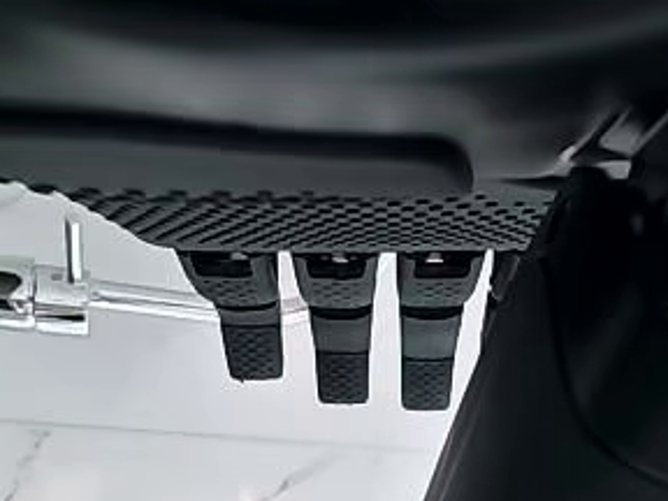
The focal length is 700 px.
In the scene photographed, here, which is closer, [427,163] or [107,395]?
[427,163]

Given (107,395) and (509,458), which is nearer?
(509,458)

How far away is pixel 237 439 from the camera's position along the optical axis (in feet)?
2.140

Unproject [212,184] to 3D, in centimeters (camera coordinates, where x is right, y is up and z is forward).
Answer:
(-1.2, 0.6, 7.4)

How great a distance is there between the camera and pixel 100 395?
24.24 inches

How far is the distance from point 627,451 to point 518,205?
0.038 m

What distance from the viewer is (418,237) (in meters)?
0.102

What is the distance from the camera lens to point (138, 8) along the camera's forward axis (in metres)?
0.055

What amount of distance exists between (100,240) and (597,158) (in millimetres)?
563

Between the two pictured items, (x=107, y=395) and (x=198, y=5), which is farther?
(x=107, y=395)

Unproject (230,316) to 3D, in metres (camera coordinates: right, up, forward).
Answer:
(-0.023, -0.015, 0.158)

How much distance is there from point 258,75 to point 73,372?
1.968 ft

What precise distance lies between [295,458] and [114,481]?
6.49 inches

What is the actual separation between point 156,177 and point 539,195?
1.65 inches

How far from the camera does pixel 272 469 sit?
666 mm

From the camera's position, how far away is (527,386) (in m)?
0.061

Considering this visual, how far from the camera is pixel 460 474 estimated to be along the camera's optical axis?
0.223 feet

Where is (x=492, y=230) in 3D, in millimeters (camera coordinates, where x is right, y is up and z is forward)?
(21, 3, 95)

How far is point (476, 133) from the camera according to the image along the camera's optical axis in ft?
0.204

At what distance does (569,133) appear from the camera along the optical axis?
0.061m
